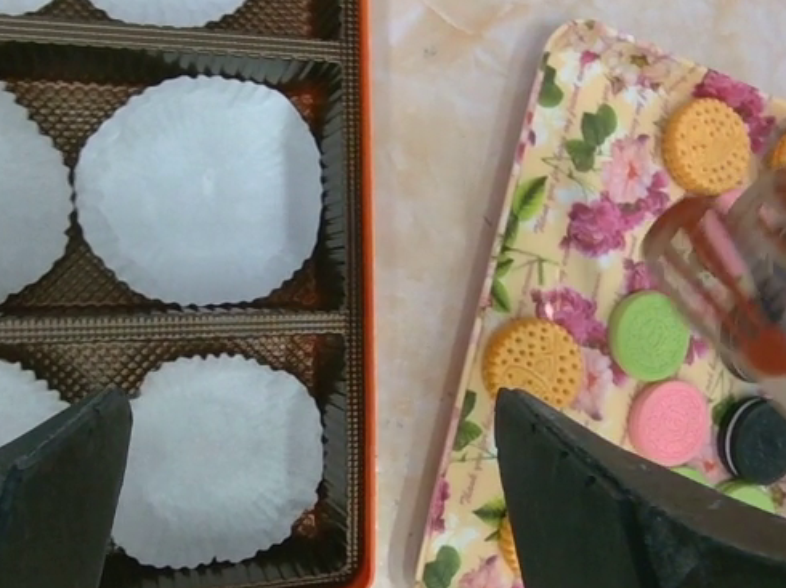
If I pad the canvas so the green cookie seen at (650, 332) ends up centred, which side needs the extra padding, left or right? right
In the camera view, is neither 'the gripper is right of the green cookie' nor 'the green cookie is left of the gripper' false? no
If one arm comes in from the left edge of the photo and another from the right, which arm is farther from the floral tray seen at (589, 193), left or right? left
